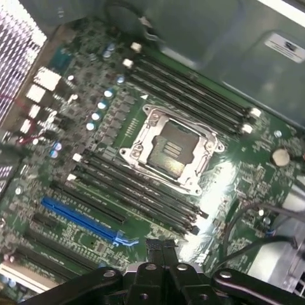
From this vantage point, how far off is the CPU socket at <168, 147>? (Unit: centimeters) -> 28.5 cm
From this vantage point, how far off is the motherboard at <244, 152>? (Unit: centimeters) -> 29.1 cm
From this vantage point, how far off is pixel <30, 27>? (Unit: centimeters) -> 21.5 cm
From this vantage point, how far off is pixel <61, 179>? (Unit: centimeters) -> 28.0 cm
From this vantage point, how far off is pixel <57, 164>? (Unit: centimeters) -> 28.0 cm
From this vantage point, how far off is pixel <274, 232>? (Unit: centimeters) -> 28.1 cm
